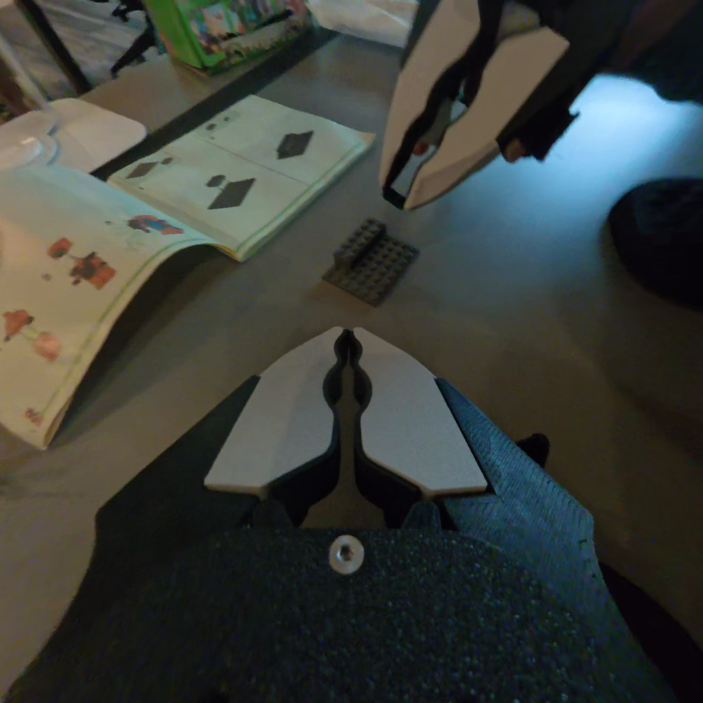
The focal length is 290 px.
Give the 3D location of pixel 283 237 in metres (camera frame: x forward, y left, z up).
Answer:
(0.246, 0.056, 0.096)

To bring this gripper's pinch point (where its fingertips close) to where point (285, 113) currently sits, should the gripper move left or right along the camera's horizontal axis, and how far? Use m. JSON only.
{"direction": "left", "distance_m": 0.072}

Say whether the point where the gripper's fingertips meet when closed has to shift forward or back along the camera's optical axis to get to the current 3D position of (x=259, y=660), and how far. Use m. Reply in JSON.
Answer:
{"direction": "back", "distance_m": 0.105}

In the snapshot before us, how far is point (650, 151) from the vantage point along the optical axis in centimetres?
28.0

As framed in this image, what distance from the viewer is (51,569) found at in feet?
0.48

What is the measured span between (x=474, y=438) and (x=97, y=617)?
0.258ft

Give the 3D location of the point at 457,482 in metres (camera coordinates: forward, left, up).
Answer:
(0.065, -0.023, -0.029)

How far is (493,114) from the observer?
5.73 inches

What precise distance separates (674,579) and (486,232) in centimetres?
23.1

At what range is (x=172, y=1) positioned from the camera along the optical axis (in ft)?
1.07

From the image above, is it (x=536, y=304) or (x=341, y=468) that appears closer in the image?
(x=341, y=468)

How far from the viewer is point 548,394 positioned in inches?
7.02

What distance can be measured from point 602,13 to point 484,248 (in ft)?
0.41

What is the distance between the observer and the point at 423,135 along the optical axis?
177 mm

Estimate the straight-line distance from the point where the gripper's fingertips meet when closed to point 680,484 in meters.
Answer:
0.19

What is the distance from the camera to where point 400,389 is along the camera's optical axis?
0.300 ft

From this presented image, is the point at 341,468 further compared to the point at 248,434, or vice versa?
the point at 341,468

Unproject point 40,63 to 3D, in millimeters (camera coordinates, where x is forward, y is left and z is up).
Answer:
(2032, 2140, 1984)

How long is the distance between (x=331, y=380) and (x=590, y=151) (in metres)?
0.36

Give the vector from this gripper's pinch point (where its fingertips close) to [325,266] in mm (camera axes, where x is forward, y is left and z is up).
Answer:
(86, 19, 57)

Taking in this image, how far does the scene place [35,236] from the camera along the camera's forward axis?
190mm

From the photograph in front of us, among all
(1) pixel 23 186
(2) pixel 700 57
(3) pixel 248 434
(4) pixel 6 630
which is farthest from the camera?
(1) pixel 23 186

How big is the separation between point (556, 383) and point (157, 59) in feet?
2.04

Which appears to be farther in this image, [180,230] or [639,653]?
[180,230]

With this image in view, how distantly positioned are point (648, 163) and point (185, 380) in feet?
1.43

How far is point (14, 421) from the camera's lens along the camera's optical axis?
0.560 feet

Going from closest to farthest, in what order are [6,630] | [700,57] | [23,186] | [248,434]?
[248,434]
[6,630]
[700,57]
[23,186]
